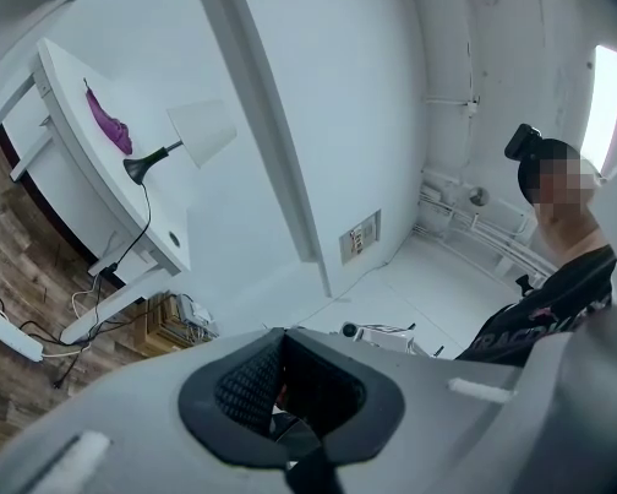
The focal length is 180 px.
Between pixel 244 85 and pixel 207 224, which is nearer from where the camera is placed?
pixel 244 85

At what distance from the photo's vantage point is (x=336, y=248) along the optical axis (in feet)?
5.395

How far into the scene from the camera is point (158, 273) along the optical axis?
480mm

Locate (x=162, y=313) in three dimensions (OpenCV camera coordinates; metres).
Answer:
(-0.892, 0.429, 0.909)

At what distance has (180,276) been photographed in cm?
107.2

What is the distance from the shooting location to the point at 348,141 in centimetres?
114.3

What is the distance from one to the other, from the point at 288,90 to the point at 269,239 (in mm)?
972

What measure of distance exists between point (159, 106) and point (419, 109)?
81.14 inches

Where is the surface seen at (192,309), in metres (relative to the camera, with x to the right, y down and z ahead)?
(-0.777, 0.441, 1.088)

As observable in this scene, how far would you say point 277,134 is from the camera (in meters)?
0.983

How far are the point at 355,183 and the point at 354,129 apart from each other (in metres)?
0.399

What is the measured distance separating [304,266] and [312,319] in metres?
0.704

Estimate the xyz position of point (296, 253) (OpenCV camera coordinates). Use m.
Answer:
(-0.099, 0.053, 1.595)

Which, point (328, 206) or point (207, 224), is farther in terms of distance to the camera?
point (328, 206)

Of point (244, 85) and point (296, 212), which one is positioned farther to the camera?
point (296, 212)

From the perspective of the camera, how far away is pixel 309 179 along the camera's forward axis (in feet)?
3.655

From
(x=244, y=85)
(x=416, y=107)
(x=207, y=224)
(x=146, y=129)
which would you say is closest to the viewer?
(x=146, y=129)

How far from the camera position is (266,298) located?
163.5 cm

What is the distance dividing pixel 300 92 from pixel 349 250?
1422mm

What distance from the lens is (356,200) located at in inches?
58.72

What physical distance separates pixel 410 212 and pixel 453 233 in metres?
0.615

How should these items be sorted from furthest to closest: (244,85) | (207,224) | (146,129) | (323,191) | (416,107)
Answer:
(416,107) > (323,191) > (207,224) > (244,85) > (146,129)

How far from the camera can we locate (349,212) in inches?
59.38
